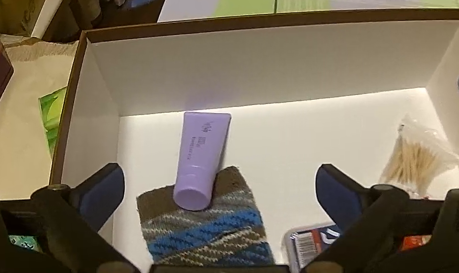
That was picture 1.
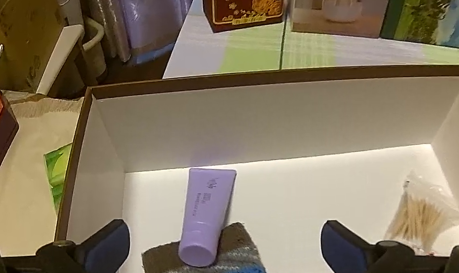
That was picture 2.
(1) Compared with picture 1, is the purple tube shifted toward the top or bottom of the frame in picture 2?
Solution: bottom
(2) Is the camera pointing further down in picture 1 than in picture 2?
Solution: yes
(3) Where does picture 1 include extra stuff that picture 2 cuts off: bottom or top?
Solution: bottom
